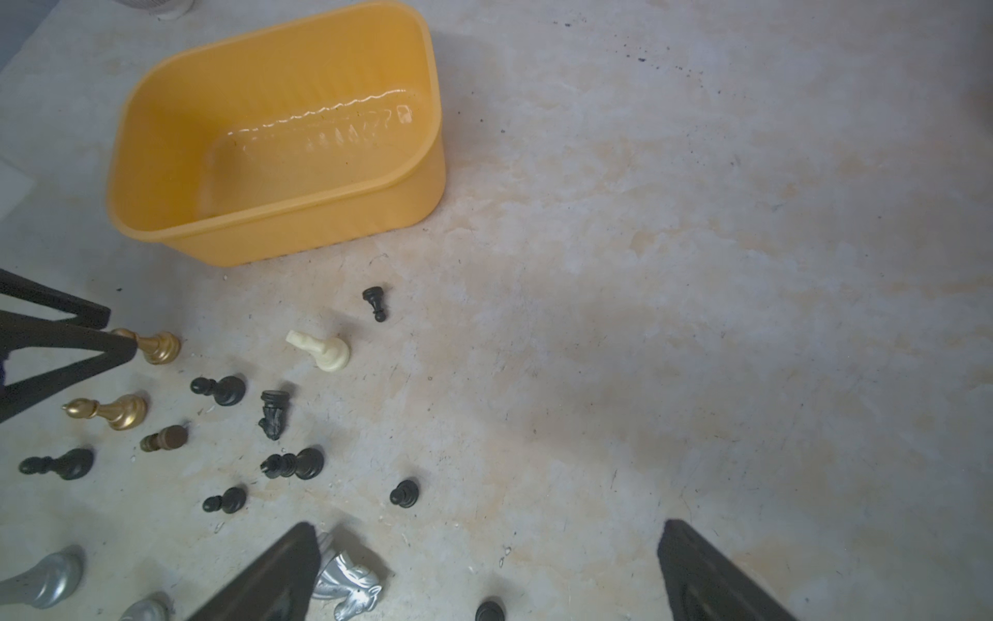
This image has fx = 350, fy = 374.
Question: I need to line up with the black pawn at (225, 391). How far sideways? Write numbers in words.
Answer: Left: nineteen centimetres

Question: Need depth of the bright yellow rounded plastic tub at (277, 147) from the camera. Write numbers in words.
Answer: Thirty-two centimetres

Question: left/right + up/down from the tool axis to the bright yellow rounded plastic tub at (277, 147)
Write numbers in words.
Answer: Left: twenty centimetres, up: eight centimetres

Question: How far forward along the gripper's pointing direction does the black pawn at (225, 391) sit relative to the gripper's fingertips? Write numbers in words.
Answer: Fourteen centimetres

